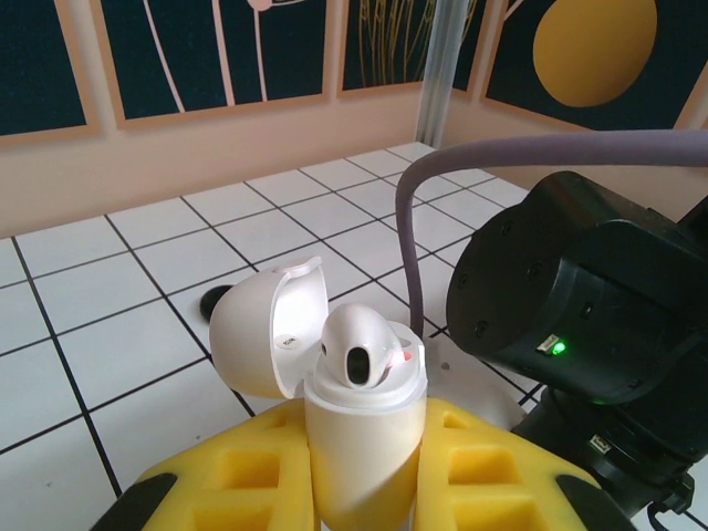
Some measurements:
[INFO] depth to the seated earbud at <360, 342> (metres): 0.067
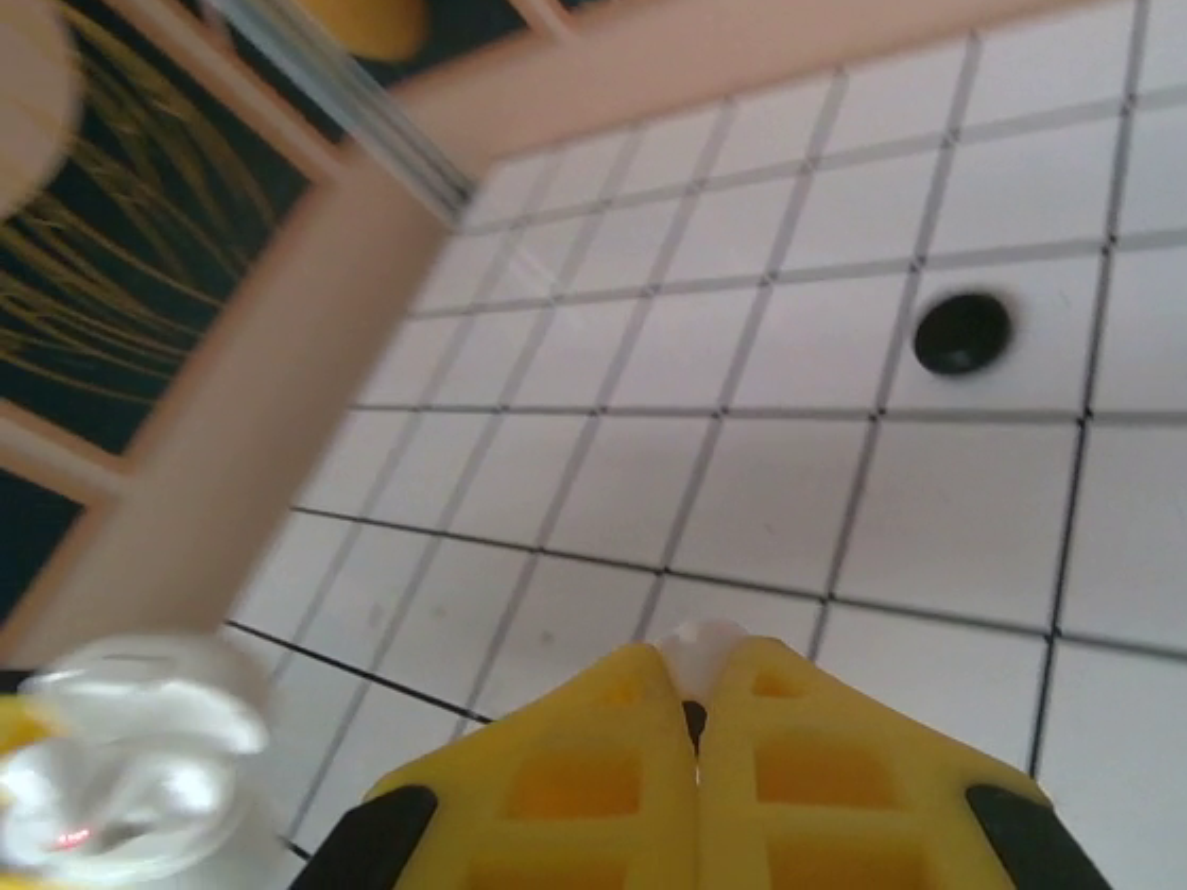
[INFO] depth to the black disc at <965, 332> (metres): 0.411
